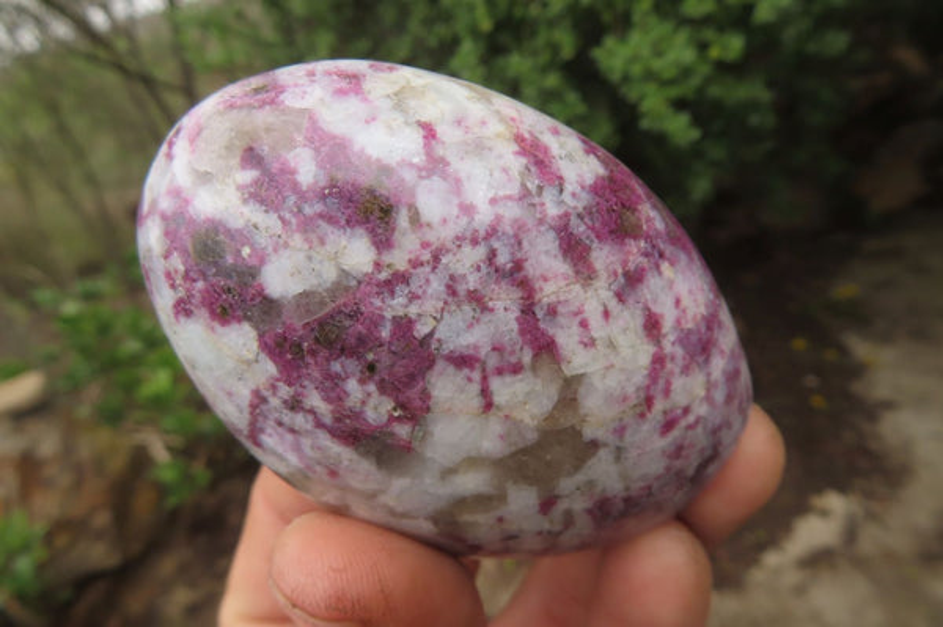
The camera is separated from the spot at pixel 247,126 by 10.7 cm.
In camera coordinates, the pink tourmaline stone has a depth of 10.4 cm.
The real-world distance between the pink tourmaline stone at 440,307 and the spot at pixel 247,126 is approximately 3.4 cm.
